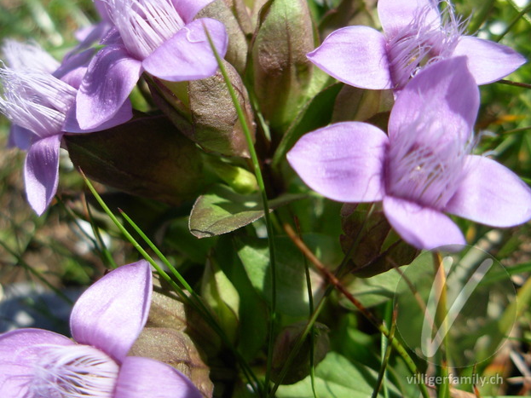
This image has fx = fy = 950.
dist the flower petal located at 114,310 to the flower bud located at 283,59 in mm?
approx. 35mm
